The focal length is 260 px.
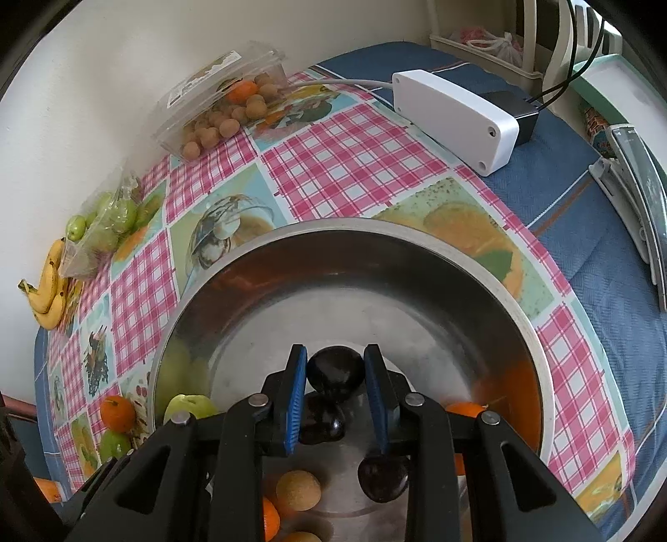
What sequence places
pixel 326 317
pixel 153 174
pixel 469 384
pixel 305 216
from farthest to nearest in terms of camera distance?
pixel 153 174
pixel 305 216
pixel 326 317
pixel 469 384

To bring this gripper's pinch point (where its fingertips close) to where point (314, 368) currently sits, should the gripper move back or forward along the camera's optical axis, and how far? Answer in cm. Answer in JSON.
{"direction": "back", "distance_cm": 1.8}

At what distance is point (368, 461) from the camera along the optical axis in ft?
0.339

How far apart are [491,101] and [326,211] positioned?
167 millimetres

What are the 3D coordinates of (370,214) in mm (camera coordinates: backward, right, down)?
(-167, 26, -49)

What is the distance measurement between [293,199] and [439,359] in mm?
152

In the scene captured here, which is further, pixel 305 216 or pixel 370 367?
pixel 305 216

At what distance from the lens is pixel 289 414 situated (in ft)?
0.238

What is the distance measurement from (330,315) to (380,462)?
86 millimetres

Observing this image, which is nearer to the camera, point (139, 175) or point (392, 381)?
point (392, 381)

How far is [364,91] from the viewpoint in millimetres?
217

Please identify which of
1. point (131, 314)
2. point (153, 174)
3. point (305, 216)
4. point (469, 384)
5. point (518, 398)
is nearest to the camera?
point (518, 398)

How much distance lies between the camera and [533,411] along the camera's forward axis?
0.255ft

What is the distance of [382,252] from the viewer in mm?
128

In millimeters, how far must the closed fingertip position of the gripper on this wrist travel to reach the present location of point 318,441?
45

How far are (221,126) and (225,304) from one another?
0.771 feet

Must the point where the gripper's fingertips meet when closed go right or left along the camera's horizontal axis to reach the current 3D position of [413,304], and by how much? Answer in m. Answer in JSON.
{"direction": "right", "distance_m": 0.043}

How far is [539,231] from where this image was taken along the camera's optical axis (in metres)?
0.129

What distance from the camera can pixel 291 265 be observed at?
0.148 metres

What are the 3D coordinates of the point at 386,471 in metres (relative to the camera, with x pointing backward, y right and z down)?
(-0.095, 0.026, 0.087)

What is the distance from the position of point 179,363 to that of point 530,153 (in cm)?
32.0

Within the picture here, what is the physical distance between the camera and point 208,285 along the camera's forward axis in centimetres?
14.3

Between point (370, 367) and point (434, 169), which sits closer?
point (370, 367)

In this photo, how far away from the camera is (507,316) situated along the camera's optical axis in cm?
9.3

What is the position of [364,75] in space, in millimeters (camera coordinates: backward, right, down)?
(-243, 41, -270)

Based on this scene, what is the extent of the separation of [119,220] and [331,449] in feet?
1.104

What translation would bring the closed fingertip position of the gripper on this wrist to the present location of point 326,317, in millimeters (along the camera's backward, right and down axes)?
(-19, -4, -19)
